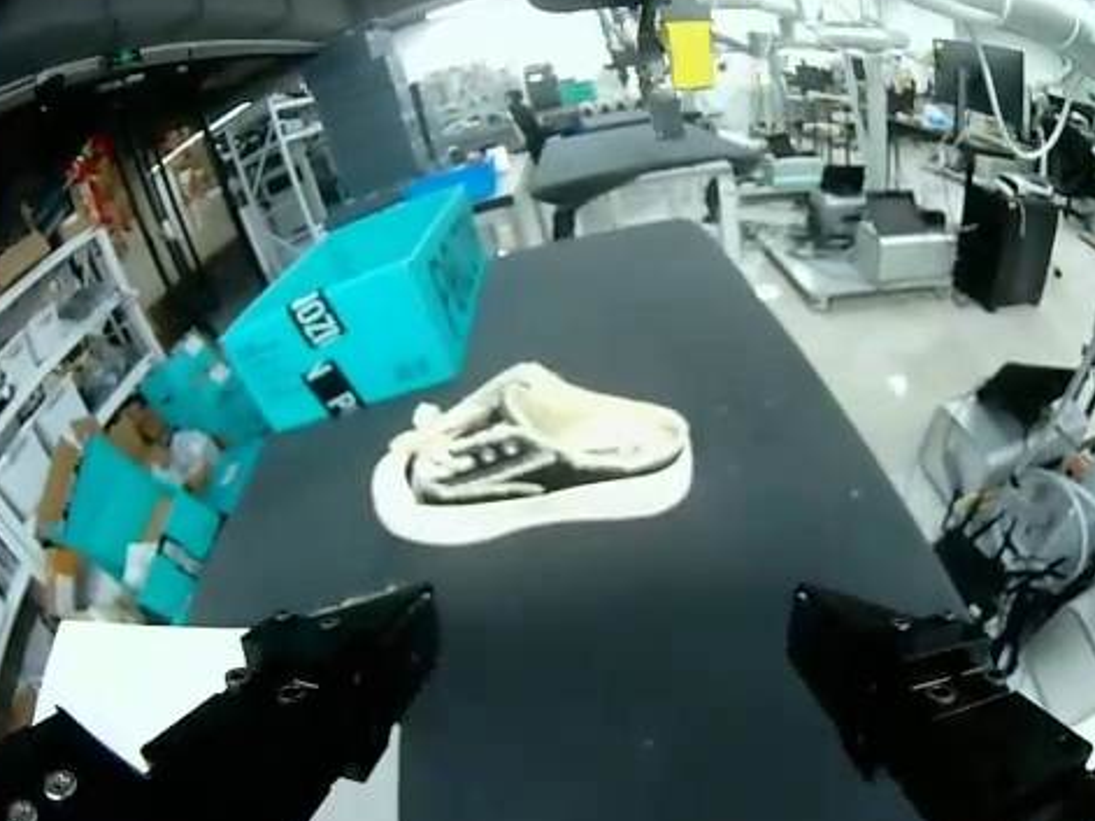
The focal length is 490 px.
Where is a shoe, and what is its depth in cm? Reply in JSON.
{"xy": [538, 450], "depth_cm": 31.5}
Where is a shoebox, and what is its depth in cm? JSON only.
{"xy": [368, 322], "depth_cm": 48.7}
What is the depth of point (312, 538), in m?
0.401
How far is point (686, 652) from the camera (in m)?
0.274
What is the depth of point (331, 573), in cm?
36.6
